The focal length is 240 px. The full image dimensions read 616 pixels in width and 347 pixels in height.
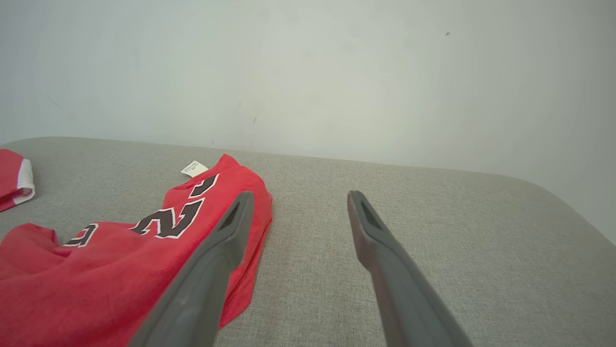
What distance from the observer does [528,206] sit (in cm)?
30.6

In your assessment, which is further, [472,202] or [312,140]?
[312,140]

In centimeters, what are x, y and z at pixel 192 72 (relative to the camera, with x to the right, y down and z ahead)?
(-24.4, -21.5, 50.6)

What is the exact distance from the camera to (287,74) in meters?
0.484

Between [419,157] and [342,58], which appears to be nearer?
[342,58]

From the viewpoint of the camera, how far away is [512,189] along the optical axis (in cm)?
34.5

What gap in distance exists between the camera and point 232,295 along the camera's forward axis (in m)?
0.171

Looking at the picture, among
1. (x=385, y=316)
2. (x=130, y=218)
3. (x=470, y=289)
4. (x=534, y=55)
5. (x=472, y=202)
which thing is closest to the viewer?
(x=385, y=316)

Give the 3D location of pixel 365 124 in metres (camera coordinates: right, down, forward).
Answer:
(0.129, -0.105, 0.515)

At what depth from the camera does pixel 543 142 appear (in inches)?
18.88

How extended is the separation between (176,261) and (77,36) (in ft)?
2.150

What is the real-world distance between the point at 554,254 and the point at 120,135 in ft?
2.825

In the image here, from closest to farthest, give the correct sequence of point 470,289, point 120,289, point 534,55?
point 120,289
point 470,289
point 534,55

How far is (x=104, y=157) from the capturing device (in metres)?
0.354

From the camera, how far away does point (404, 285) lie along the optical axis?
6.3cm

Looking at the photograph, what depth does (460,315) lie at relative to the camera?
176mm

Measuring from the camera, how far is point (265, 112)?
1.741 feet

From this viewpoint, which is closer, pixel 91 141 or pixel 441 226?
pixel 441 226

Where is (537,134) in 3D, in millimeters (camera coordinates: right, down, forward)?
(486, -80, 474)

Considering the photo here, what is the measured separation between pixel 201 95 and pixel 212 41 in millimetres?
119

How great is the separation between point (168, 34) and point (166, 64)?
0.197ft

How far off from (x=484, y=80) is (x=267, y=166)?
44.0 centimetres

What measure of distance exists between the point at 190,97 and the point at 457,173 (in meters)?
0.558
